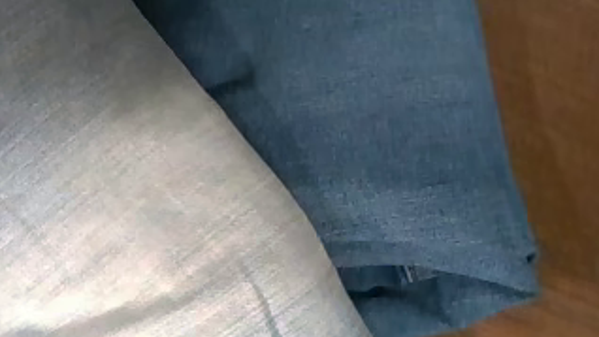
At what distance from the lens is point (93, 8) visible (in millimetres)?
221

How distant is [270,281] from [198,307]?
0.087 ft

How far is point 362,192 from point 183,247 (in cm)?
7.6

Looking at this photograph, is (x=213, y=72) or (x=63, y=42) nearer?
(x=63, y=42)

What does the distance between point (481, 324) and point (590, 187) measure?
90 millimetres

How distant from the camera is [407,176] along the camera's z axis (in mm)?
247

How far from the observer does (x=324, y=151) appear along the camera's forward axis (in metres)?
0.248

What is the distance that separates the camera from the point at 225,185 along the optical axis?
0.216 m

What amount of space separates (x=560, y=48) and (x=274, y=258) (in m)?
0.205

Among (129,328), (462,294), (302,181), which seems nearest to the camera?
(129,328)

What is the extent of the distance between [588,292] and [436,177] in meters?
0.112

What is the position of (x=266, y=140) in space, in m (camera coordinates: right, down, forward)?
(-0.013, -0.011, 0.249)

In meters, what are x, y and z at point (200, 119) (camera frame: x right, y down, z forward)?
(-0.036, -0.017, 0.221)

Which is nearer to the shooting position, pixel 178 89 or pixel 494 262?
pixel 178 89

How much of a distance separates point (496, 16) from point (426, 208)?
0.137 m

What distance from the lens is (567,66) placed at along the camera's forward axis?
1.058ft

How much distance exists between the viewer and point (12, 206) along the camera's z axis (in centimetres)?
21.4

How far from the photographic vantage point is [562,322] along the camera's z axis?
290 mm

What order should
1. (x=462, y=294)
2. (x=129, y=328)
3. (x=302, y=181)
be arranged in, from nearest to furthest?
(x=129, y=328), (x=302, y=181), (x=462, y=294)

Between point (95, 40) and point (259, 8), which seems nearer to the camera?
point (95, 40)

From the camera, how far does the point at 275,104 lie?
0.830 feet

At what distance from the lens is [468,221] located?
0.807 feet

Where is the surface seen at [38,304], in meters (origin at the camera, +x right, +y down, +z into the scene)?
(-0.094, 0.049, 0.215)
